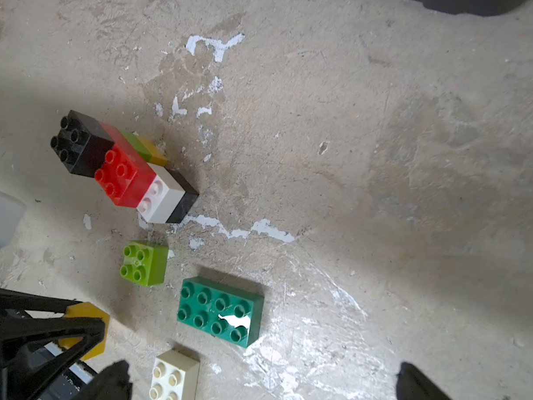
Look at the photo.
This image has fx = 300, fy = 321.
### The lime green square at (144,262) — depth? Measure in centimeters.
25.3 centimeters

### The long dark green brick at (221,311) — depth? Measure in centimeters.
21.4 centimeters

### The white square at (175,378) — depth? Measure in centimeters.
22.8 centimeters

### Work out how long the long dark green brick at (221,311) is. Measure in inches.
2.5 inches

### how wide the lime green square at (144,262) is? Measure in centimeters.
3.8 centimeters

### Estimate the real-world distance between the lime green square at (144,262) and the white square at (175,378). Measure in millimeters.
89 millimeters

